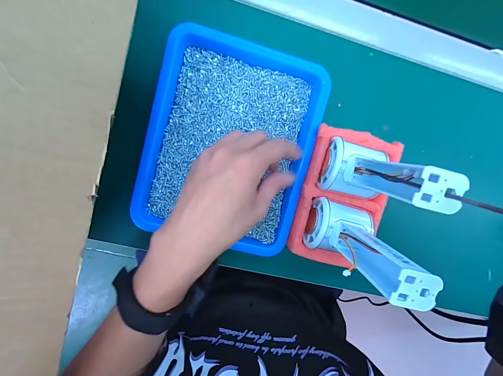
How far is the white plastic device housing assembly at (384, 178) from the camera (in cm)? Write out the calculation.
Edges: (326, 165), (462, 205)
Physical size ≈ 11.8 cm
Size in the image = sqrt((462 - 326)^2 + (205 - 165)^2) = 142 px
Focal length ≈ 260 px
Distance = focal length * physical size / size in the image = 260 * 11.8 / 142 = 21.6 cm
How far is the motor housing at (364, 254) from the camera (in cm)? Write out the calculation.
Edges: (311, 209), (437, 294)
Physical size ≈ 12.8 cm
Size in the image = sqrt((437 - 311)^2 + (294 - 209)^2) = 152 px
Distance = focal length * physical size / size in the image = 260 * 12.8 / 152 = 21.9 cm
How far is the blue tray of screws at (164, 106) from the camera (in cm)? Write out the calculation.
Edges: (278, 51), (234, 250)
Physical size ≈ 22.3 cm
Size in the image = sqrt((278 - 234)^2 + (250 - 51)^2) = 204 px
Distance = focal length * physical size / size in the image = 260 * 22.3 / 204 = 28.4 cm
